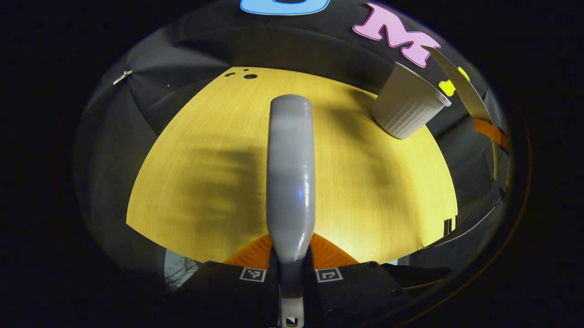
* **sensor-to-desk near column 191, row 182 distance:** 9 in
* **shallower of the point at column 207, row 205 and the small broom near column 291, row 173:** the small broom near column 291, row 173
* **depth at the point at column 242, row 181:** 9 in
